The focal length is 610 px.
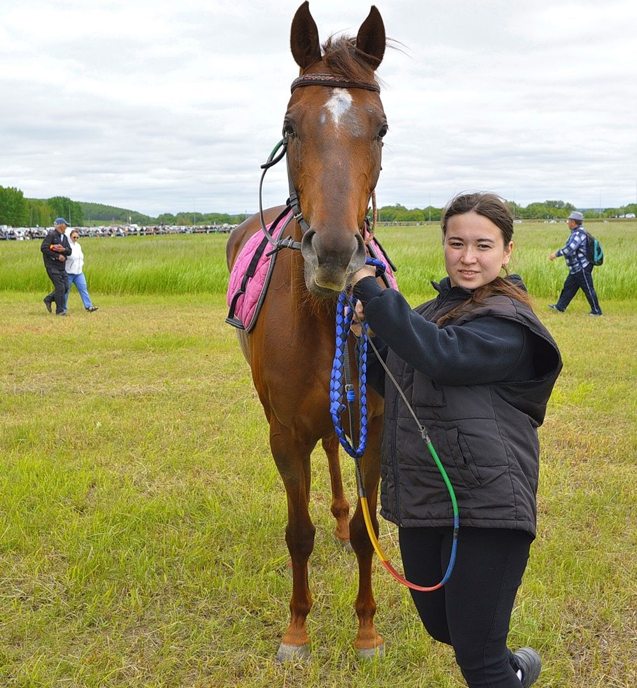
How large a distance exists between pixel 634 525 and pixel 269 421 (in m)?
2.54

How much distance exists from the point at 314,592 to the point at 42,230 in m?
76.9

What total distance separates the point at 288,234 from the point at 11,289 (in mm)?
16171

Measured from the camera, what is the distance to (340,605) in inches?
126

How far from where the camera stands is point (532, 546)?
3.60 meters

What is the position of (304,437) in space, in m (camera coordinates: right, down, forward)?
(-0.06, 0.42, 2.76)

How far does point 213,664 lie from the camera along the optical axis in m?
2.80

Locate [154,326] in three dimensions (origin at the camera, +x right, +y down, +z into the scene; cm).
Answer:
(-290, -31, 1080)

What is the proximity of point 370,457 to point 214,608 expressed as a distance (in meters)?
1.24

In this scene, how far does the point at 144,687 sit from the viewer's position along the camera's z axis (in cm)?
265

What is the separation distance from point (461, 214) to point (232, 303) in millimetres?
1754

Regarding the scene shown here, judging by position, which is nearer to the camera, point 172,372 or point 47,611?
point 47,611

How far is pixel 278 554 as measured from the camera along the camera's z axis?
3674 millimetres

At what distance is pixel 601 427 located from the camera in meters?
5.62

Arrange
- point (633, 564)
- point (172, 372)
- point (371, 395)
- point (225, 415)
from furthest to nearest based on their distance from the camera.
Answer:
point (172, 372)
point (225, 415)
point (633, 564)
point (371, 395)

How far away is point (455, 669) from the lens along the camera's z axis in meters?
2.74

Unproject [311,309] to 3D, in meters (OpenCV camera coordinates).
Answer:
(-0.03, -0.14, 2.53)

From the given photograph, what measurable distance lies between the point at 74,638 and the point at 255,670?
92 cm

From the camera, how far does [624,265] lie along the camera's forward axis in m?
14.9

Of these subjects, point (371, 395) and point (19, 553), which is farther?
point (19, 553)

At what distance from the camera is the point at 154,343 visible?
30.5 ft

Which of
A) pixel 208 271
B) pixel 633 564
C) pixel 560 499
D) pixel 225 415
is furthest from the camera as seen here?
pixel 208 271

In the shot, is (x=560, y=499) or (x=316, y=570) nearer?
(x=316, y=570)
